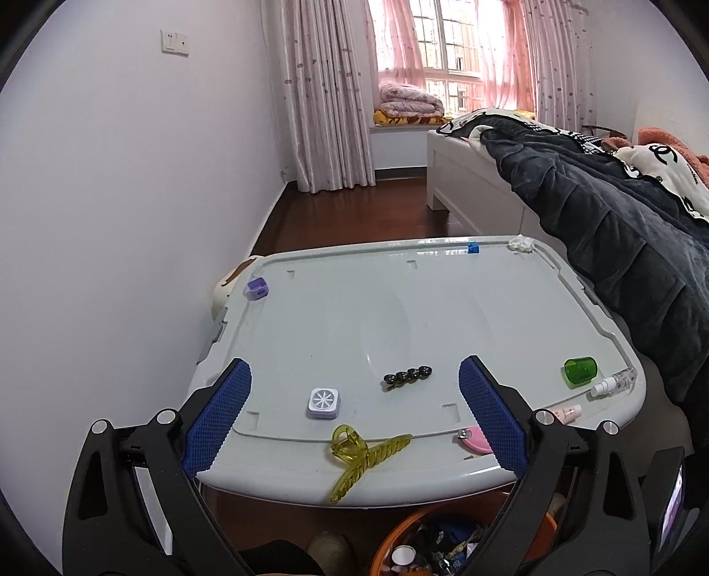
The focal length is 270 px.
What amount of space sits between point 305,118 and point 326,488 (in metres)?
1.931

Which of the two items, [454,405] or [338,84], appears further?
[338,84]

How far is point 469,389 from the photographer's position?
92 millimetres

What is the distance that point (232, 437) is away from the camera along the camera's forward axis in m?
0.253

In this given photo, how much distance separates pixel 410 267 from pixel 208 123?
2.801ft

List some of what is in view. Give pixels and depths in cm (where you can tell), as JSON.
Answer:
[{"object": "crumpled white tissue", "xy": [522, 243], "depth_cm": 47.2}, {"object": "black hair clip", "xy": [407, 378], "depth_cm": 29.5}, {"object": "dark quilt", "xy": [598, 213]}, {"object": "lid", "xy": [355, 310], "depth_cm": 40.5}, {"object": "blue block", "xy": [473, 247], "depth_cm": 48.2}, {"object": "white-lilac square box", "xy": [325, 402], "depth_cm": 27.0}]

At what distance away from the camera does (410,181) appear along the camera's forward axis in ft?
6.514

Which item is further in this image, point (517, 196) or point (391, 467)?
point (517, 196)

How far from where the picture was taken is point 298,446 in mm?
245

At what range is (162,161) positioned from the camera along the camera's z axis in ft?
1.659

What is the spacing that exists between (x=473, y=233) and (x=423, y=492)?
0.997 meters

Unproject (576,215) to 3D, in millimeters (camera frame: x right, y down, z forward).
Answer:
(450, -151, 409)

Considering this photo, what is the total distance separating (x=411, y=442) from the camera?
0.789ft

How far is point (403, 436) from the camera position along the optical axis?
238mm

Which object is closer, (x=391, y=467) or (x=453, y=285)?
(x=391, y=467)

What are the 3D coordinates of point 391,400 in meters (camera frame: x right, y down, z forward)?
(0.038, 0.123, 0.283)

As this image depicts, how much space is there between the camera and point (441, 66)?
1898mm
